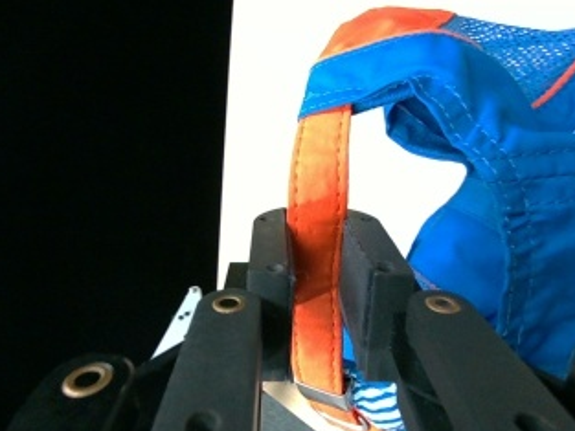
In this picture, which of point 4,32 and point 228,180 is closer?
point 228,180

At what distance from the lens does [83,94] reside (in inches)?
40.48

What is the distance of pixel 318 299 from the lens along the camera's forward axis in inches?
4.42

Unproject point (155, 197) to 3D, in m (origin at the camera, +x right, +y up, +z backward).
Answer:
(-0.400, 0.056, -1.198)

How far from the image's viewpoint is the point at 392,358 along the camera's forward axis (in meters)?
0.079

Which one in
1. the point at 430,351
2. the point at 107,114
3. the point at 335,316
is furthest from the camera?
the point at 107,114

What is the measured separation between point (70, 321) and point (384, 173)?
1.045 m

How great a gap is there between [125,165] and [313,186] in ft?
3.715

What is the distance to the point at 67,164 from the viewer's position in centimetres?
102.6

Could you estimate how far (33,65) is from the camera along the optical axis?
95.0 centimetres

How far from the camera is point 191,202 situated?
1.285m

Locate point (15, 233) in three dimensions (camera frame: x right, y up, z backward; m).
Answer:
(-0.676, -0.046, -0.972)

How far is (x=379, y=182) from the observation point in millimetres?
396

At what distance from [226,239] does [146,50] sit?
78.1 cm

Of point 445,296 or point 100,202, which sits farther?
point 100,202

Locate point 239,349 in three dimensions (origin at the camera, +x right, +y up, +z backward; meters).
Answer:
(-0.007, -0.021, -0.061)

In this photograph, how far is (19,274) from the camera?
99.1 cm

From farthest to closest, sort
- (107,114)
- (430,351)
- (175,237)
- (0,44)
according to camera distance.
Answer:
(175,237), (107,114), (0,44), (430,351)

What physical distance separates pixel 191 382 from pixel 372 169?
37.0 cm

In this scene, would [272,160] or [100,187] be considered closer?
[272,160]

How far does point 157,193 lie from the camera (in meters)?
1.202

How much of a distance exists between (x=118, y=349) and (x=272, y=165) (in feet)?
3.142

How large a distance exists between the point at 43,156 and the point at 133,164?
22.9 cm
